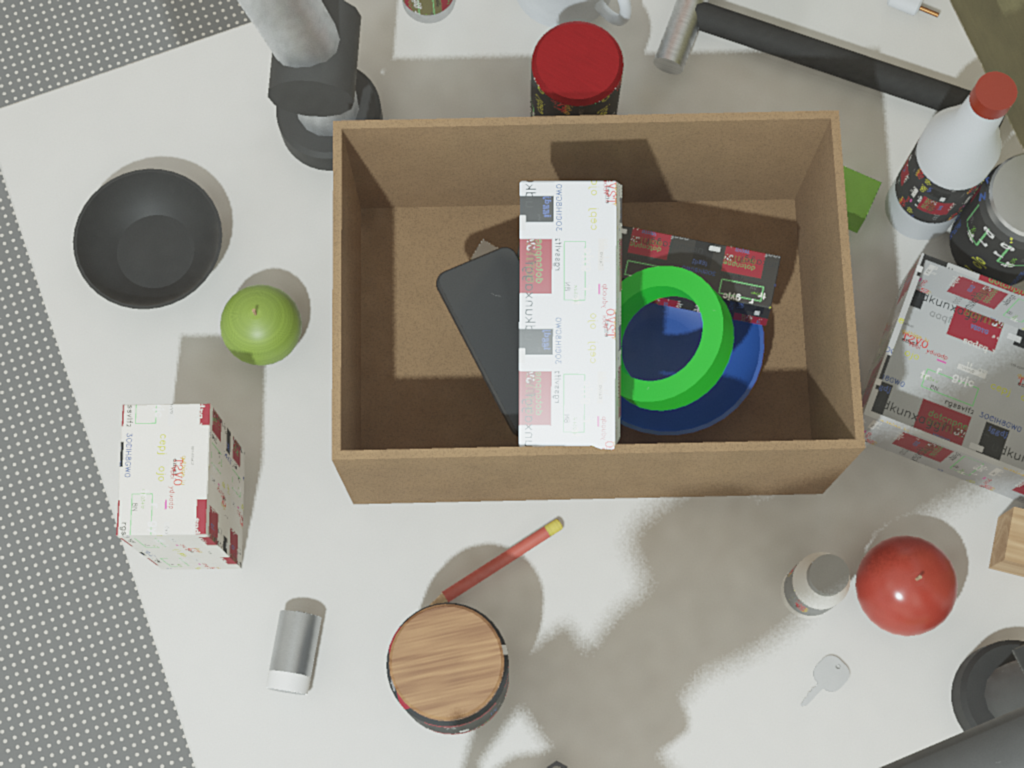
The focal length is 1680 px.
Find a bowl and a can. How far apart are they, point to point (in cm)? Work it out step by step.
Bowl: pixel (147, 239), depth ≈ 140.9 cm
Can: pixel (576, 72), depth ≈ 133.3 cm
Difference in the image plane ≈ 37.9 cm
Depth difference = 140.9 - 133.3 = 7.6 cm
Straight-line distance = √(difference in the image plane² + depth difference²) = √(37.9² + 7.6²) = 38.7 cm
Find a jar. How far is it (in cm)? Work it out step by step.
Position in the image: (448, 668)
Edges: (386, 669), (508, 669)
Size in the image = 508 - 386 = 122 px
True size ≈ 8.7 cm
Distance from the camera = focal length · true size / size in the image = 1680 · 8.7 / 122 = 119.8 cm
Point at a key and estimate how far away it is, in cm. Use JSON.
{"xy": [827, 677], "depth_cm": 131.6}
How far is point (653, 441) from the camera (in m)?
1.365
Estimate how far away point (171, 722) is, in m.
2.159
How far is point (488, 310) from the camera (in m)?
1.293
